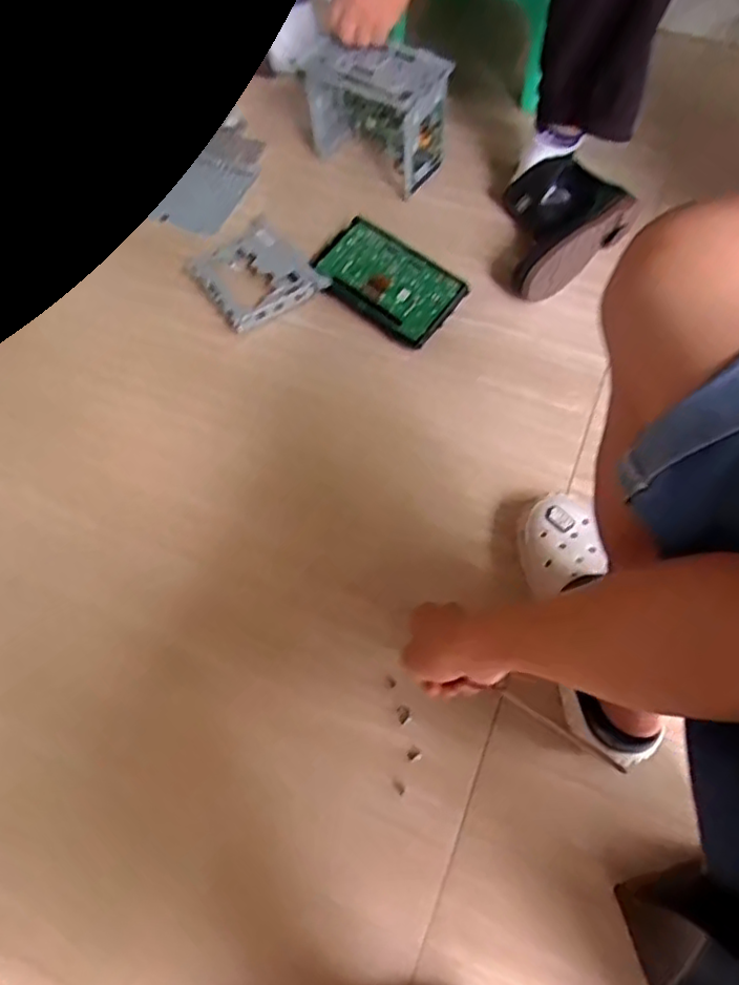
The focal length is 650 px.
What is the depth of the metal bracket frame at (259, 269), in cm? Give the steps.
Edges: (212, 304), (296, 249)
Real size ≈ 14.1 cm
Size in the image = √((296 − 212)² + (304 − 249)²) = 100 px
Distance from the camera = focal length × real size / size in the image = 650 × 14.1 / 100 = 91.7 cm
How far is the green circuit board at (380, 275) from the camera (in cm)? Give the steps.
Edges: (329, 241), (444, 323)
Real size ≈ 19.3 cm
Size in the image = √((444 − 329)² + (323 − 241)²) = 141 px
Distance from the camera = focal length × real size / size in the image = 650 × 19.3 / 141 = 89.0 cm
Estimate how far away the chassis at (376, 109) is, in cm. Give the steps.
Edges: (405, 45), (405, 198)
Real size ≈ 22.1 cm
Size in the image = 198 − 45 = 153 px
Distance from the camera = focal length × real size / size in the image = 650 × 22.1 / 153 = 93.9 cm
